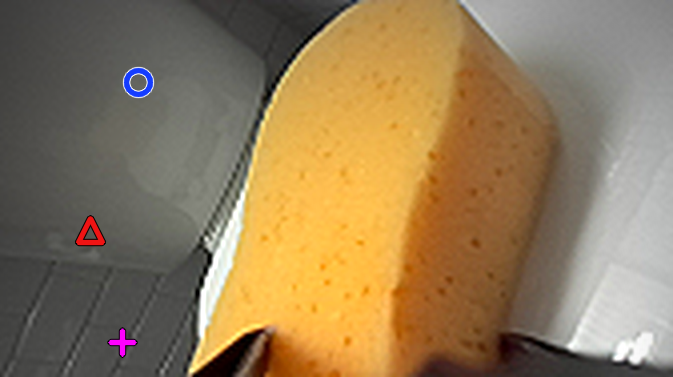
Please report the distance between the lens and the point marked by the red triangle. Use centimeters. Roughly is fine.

34 centimeters

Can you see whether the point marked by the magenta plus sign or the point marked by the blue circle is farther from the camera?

the point marked by the magenta plus sign

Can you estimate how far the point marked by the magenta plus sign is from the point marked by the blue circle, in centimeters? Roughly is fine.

54 centimeters

